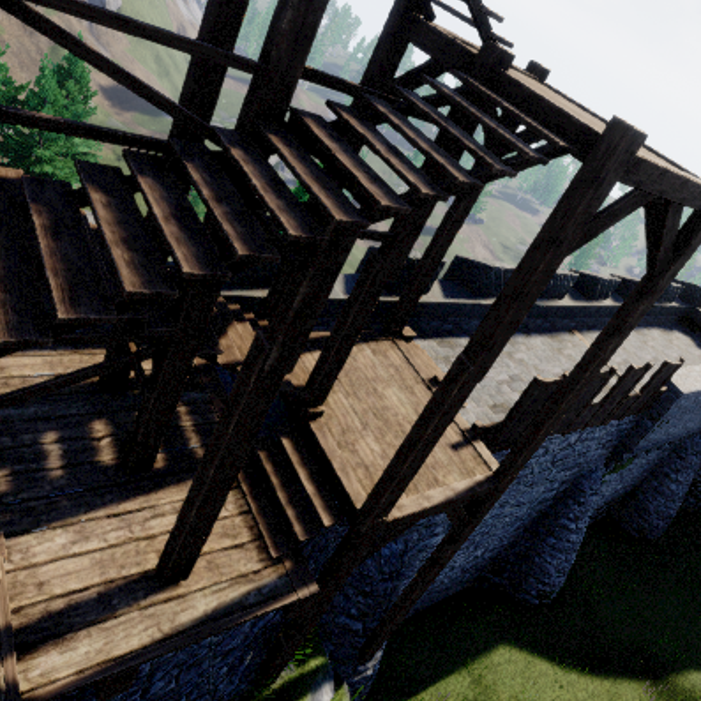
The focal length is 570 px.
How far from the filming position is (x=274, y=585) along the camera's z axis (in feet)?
25.5

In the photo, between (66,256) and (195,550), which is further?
(195,550)

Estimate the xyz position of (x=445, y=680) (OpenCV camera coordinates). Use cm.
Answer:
(271, 879, 1604)

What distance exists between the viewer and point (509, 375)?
46.9 ft

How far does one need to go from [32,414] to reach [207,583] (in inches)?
130

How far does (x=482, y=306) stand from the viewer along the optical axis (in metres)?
14.5

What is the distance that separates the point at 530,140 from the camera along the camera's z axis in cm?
904

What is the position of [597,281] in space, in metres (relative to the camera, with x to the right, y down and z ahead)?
(8.29, -2.32, 17.74)

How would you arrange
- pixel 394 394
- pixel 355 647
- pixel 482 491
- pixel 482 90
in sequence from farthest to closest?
pixel 355 647 → pixel 394 394 → pixel 482 491 → pixel 482 90

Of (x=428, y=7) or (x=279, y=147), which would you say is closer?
(x=279, y=147)

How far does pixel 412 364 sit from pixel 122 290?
8.06m

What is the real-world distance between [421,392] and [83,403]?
18.2 feet

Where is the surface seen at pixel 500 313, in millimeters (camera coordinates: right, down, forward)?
(1648, -417, 5947)

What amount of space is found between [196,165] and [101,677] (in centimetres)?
510

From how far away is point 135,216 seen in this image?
467cm

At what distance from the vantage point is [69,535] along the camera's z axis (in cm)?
735

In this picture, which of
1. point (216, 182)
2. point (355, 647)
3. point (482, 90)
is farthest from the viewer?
point (355, 647)

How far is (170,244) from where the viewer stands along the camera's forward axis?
167 inches

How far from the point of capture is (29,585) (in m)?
6.82

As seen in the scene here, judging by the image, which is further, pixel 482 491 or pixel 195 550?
pixel 482 491

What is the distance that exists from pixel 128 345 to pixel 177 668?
13.9 ft

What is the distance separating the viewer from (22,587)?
267 inches

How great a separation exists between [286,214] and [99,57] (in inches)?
73.9
